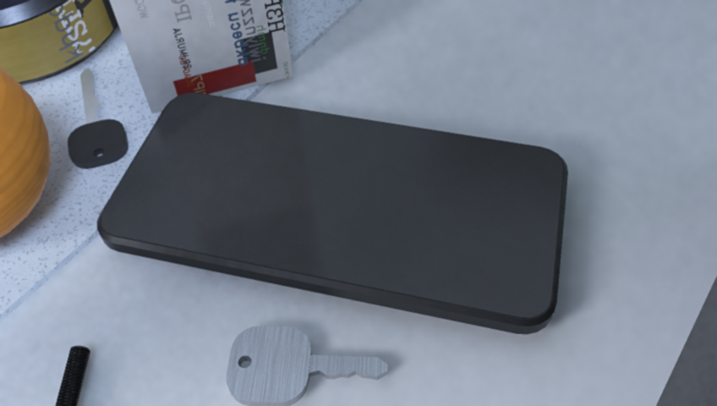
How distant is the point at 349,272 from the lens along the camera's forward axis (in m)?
0.21

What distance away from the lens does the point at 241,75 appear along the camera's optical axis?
0.27 metres

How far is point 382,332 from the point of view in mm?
209

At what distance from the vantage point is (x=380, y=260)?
21.2 centimetres

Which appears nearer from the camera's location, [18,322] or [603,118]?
[18,322]

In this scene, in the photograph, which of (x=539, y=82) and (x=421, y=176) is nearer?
(x=421, y=176)

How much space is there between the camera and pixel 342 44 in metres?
0.29

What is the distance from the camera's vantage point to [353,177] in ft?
0.77

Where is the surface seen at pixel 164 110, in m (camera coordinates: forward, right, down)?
(0.257, -0.073, -0.035)

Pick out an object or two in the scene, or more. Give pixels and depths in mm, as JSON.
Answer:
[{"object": "phone", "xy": [348, 210], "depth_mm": 224}]

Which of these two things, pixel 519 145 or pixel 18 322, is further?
pixel 519 145

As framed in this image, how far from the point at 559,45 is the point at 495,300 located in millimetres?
137

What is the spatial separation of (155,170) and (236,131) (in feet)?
0.10

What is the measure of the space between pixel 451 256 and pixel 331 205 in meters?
0.04

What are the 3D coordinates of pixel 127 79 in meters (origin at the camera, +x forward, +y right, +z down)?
(0.281, -0.095, -0.051)

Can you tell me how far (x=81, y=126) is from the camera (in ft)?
0.85

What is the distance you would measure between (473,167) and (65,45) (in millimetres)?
170

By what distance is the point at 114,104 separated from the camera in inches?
10.70
